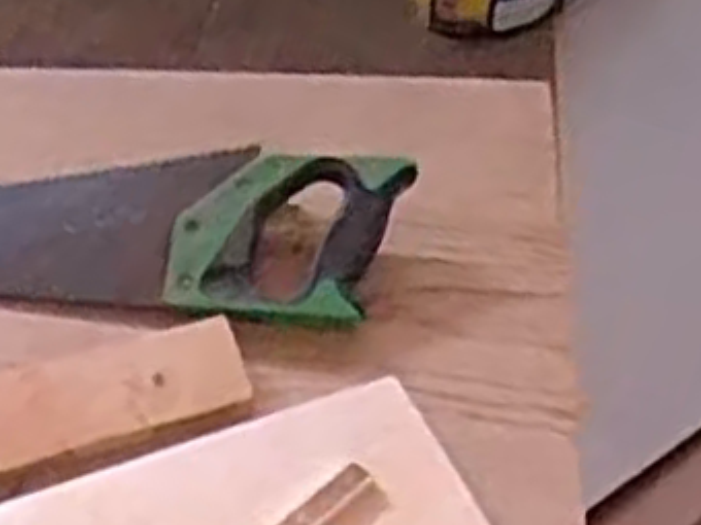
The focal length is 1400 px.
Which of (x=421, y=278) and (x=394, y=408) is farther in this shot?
(x=421, y=278)

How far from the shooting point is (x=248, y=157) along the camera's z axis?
2.926ft

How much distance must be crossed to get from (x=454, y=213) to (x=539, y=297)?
0.08 meters

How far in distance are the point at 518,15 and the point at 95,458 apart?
1.56 metres

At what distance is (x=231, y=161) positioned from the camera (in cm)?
89.4

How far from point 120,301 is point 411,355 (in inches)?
7.30

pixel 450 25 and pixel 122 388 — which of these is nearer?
pixel 122 388

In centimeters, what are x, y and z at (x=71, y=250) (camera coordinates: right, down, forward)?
(-17.9, -0.8, 88.8)

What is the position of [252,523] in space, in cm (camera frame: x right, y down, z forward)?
(-5.2, 14.0, 74.5)

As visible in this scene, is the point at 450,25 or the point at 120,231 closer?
the point at 120,231

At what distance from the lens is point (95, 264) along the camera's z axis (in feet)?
2.90

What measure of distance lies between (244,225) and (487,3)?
1.40 meters

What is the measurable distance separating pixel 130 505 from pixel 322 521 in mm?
105

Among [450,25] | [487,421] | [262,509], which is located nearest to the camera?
[262,509]

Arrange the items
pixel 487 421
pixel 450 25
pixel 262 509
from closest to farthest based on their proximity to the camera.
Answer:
1. pixel 262 509
2. pixel 487 421
3. pixel 450 25

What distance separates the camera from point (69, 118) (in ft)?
3.36

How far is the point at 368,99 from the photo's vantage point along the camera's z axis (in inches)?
41.13

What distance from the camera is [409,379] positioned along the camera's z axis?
2.803 feet

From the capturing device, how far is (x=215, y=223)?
880 millimetres

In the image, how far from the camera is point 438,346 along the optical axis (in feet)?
2.86

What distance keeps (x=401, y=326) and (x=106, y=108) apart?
0.996 ft

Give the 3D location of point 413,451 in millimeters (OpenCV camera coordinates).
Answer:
(35, 106, 786)

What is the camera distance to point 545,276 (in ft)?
3.04
